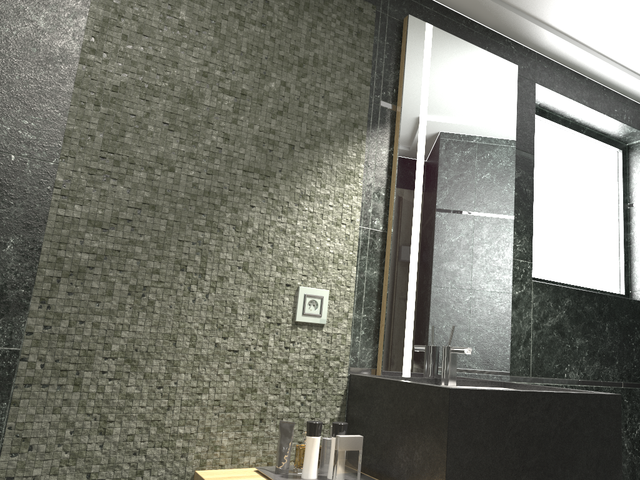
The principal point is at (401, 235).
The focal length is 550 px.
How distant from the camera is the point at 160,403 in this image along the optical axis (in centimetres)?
171

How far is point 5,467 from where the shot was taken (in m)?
1.48

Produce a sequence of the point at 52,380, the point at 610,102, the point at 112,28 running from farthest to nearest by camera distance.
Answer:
1. the point at 610,102
2. the point at 112,28
3. the point at 52,380

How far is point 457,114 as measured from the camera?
252cm

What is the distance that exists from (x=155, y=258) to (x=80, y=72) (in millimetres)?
629

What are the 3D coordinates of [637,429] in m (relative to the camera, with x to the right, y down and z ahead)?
(1.29, 1.06, 2.99)

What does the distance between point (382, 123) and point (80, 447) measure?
5.18 feet

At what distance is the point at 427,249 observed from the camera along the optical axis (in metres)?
2.32

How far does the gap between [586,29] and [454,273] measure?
1476 mm

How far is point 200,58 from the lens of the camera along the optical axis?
6.37 ft

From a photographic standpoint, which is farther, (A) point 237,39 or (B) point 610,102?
(B) point 610,102

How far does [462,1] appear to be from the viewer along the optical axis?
2.61m

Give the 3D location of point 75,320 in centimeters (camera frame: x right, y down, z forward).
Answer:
(-97, 25, 162)

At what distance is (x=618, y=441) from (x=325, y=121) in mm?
1623

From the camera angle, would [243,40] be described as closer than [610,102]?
Yes

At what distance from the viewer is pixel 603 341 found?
2937 millimetres

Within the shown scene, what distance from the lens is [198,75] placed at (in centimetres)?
193

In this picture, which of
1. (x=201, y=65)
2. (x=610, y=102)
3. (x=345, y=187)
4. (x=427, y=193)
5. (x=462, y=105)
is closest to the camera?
(x=201, y=65)

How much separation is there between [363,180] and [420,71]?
1.95 ft

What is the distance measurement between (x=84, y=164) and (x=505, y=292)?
176 cm

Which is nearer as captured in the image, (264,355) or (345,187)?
(264,355)

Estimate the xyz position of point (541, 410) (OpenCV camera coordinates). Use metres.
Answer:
(0.45, 0.57, 1.76)

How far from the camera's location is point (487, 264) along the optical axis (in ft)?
8.18
